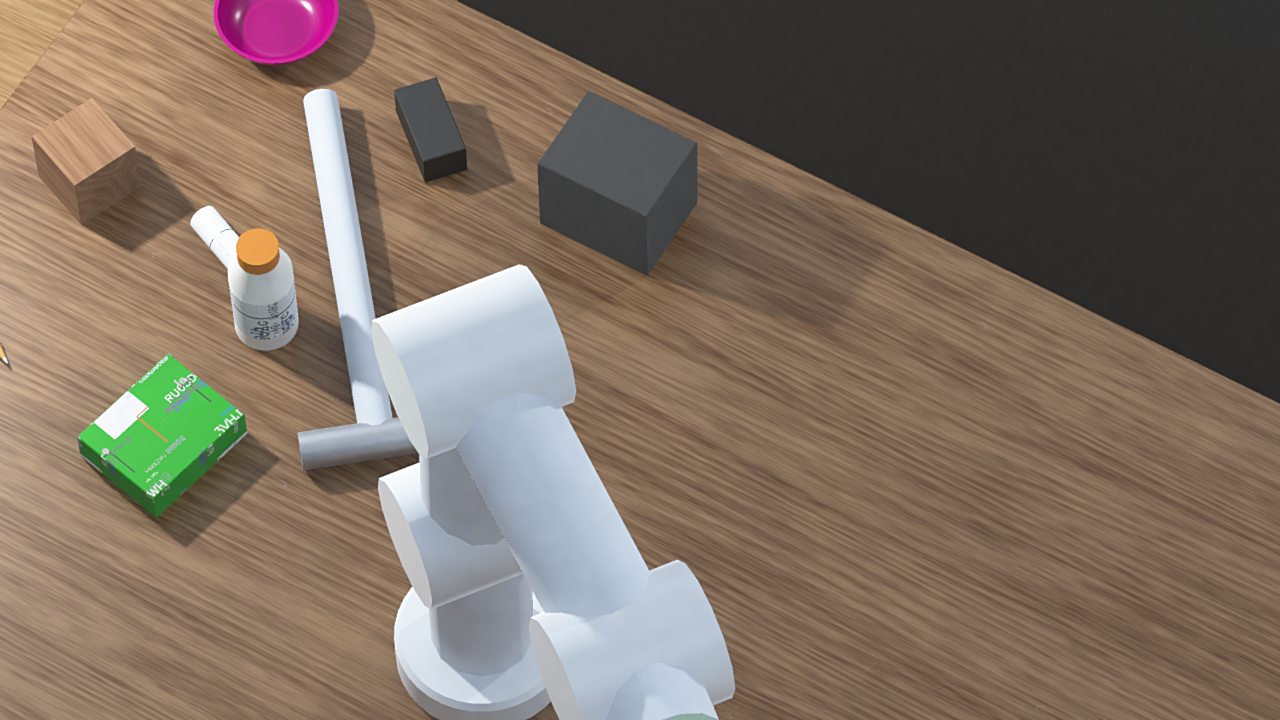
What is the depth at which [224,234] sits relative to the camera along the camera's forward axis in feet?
13.635

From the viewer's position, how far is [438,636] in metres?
3.938

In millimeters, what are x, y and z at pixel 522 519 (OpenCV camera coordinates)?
(-73, 99, 3604)

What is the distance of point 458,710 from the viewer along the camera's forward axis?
3.950 m

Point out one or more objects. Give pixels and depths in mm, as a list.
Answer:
- bottle (262,291): 4067 mm

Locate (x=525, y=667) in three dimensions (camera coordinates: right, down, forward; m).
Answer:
(-0.078, 0.209, 3.960)

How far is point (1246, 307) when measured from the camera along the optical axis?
15.593ft

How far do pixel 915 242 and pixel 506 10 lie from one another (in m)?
0.934

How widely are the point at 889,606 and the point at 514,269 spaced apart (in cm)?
51.3

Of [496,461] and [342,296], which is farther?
[342,296]

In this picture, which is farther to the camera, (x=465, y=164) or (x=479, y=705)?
(x=465, y=164)

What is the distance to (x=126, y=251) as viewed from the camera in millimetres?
4174

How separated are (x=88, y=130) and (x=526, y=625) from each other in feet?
1.707

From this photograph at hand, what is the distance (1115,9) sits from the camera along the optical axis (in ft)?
14.800

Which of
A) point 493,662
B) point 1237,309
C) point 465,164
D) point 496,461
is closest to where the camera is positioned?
point 496,461

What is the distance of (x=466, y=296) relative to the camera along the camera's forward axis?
361.4 cm

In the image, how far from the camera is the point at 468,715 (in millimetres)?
3954

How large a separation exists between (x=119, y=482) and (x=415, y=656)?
26.1 cm
